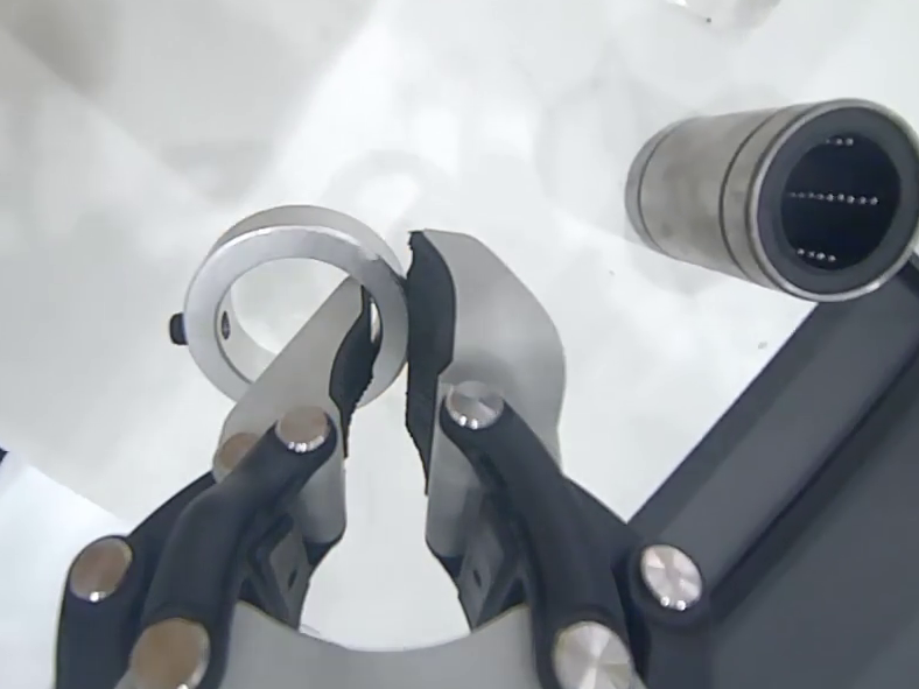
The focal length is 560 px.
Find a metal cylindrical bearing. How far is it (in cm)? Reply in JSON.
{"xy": [808, 201], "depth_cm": 15.8}
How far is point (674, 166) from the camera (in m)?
0.17
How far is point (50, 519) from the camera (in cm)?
48.1
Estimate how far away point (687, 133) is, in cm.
17.2
